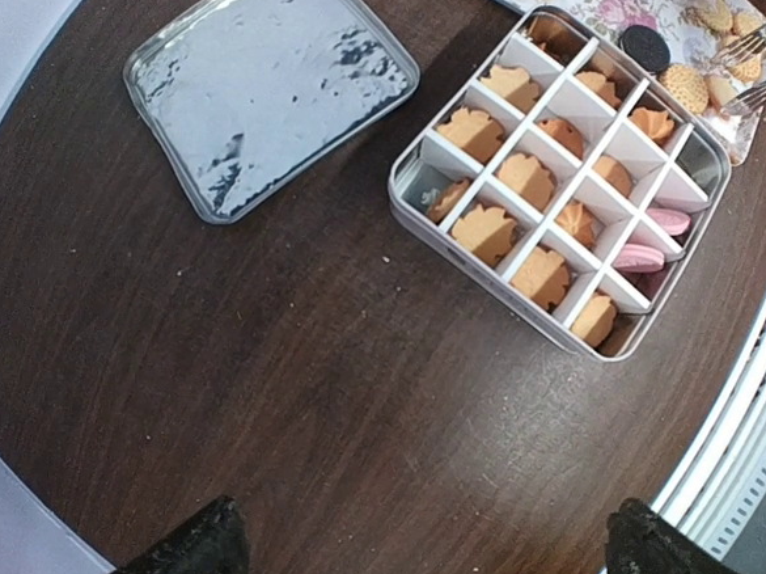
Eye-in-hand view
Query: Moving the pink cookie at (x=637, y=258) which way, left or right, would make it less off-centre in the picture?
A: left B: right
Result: A
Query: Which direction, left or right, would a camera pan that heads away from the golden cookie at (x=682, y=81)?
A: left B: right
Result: A
